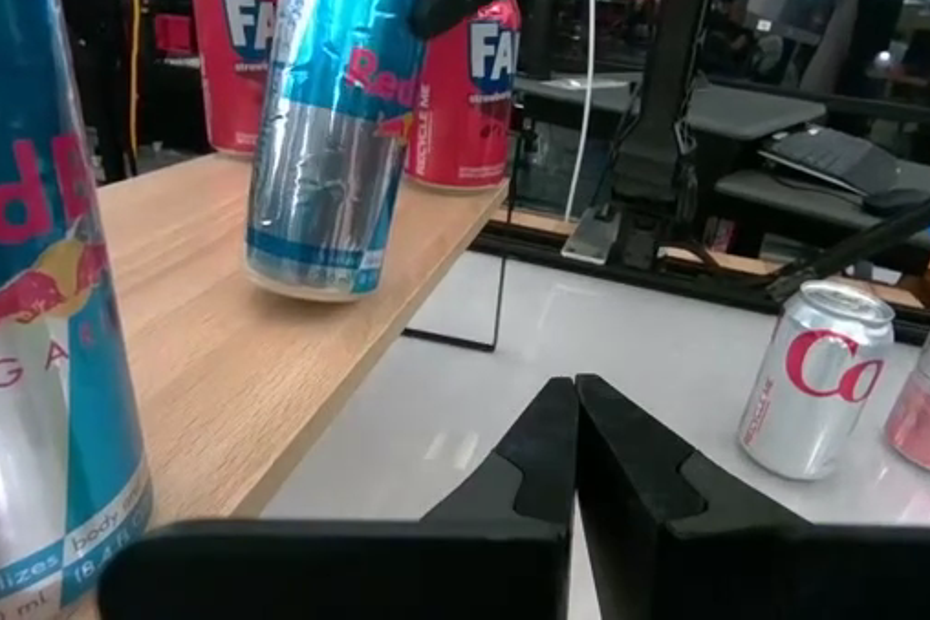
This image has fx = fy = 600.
Work out how long the silver Coke can at (822, 366) is. I need it in cm. Number only. -> 12.9
